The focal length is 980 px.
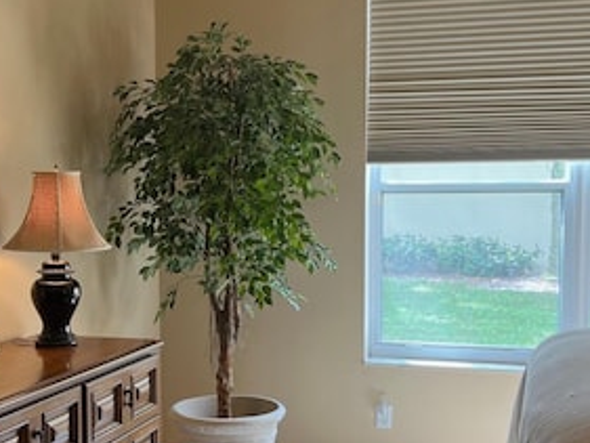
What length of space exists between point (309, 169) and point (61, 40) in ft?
3.43

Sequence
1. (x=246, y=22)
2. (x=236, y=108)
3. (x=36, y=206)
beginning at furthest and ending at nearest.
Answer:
(x=246, y=22) → (x=236, y=108) → (x=36, y=206)

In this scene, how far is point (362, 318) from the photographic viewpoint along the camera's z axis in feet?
14.0

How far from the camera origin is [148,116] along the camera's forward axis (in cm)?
382

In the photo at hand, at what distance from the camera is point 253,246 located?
3755 mm

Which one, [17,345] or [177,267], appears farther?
[177,267]

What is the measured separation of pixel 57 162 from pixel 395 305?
5.36 ft

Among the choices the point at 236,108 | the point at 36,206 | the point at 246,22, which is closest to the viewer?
the point at 36,206

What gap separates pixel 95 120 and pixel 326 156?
3.09 ft

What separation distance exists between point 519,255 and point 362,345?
778 mm

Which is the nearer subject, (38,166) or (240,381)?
(38,166)

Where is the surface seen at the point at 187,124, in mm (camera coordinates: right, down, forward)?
(-394, -352, 3611)

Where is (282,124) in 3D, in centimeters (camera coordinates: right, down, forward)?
(-5, -36, 373)

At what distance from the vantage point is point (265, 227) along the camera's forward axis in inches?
145

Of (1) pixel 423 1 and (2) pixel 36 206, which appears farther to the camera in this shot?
(1) pixel 423 1

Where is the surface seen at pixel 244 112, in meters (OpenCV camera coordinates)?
(-0.19, -0.40, 3.65)

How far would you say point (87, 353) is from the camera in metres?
2.98

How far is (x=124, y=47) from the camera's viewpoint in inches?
164

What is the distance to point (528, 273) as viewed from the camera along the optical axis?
4.20m

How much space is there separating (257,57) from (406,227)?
1.01 metres

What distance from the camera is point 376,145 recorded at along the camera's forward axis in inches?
168

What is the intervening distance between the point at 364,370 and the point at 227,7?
1707 millimetres

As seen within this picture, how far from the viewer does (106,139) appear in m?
3.99
